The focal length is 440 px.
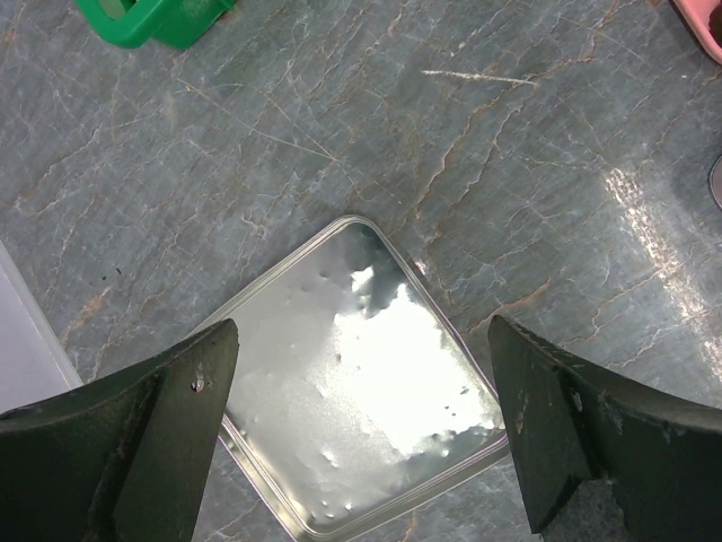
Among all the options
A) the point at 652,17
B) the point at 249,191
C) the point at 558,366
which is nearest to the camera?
the point at 558,366

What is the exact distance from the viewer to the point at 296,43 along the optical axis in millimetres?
282

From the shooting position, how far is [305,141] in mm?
290

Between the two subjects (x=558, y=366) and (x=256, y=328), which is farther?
(x=256, y=328)

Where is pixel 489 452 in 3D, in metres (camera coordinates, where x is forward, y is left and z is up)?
(0.290, -0.080, -0.118)

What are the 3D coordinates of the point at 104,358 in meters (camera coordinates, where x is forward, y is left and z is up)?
(0.350, 0.210, -0.068)

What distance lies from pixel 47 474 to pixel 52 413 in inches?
0.56

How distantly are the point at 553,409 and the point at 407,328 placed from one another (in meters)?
0.193

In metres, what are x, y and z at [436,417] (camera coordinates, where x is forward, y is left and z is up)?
(0.294, -0.046, -0.096)

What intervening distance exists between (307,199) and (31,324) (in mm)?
264

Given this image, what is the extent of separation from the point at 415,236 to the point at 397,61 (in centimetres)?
10.8

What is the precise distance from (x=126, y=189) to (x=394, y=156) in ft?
0.656

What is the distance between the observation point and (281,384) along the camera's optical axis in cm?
31.6

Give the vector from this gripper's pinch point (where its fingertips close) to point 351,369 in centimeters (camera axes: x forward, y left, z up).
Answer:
(15.3, 0.9, -4.8)

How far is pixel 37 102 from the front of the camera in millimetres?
331

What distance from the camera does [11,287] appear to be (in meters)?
0.361

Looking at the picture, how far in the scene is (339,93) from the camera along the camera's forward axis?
28.0 centimetres

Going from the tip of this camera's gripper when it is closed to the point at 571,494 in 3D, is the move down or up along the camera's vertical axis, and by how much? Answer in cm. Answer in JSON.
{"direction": "down", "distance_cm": 2.7}

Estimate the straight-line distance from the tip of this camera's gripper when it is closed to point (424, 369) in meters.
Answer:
0.154

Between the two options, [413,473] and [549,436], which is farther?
[413,473]

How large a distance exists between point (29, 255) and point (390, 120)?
30.8 cm

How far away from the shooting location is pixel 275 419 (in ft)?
1.053

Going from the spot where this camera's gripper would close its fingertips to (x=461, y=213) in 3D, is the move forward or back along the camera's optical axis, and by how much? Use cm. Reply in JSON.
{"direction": "forward", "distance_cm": 12.5}

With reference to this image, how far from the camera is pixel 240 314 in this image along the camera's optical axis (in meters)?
0.316

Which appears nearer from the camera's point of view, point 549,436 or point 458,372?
point 549,436

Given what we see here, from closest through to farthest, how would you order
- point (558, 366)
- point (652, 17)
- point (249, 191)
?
1. point (558, 366)
2. point (652, 17)
3. point (249, 191)

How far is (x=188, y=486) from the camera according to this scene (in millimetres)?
108
